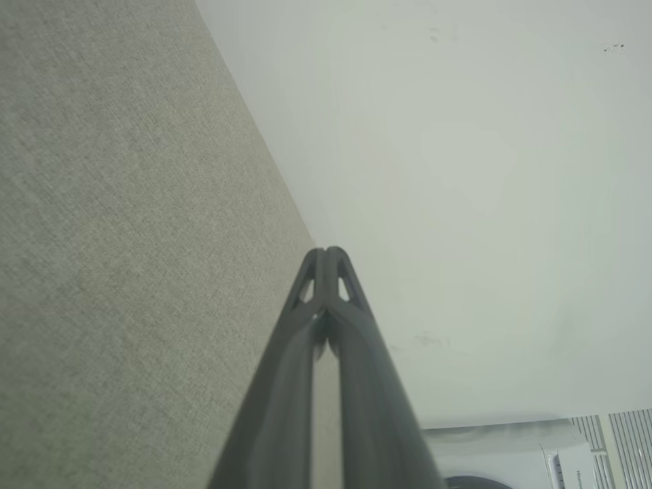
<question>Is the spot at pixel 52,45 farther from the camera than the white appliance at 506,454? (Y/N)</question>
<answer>N.</answer>
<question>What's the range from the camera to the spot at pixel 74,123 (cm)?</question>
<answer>17.2</answer>
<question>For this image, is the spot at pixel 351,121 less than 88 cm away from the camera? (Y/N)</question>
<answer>Y.</answer>
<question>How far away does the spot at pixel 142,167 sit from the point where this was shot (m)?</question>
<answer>0.209</answer>
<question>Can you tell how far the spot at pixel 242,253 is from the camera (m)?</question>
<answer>0.295</answer>
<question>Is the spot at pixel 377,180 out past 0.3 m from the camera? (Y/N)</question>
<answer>Y.</answer>
